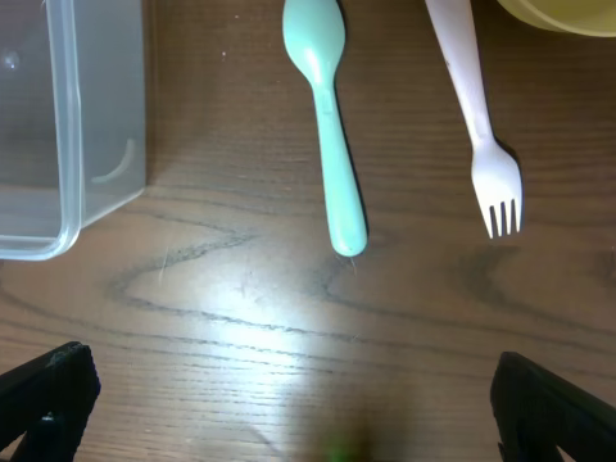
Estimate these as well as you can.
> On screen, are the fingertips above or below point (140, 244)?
below
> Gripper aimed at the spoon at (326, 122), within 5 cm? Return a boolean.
true
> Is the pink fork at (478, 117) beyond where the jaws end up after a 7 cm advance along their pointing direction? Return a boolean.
true
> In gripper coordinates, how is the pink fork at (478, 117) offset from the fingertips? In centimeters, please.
right by 10.5 cm, then up by 3.2 cm, then forward by 16.6 cm
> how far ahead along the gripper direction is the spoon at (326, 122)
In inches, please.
6.9 in
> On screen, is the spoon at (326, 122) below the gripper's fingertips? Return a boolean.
false
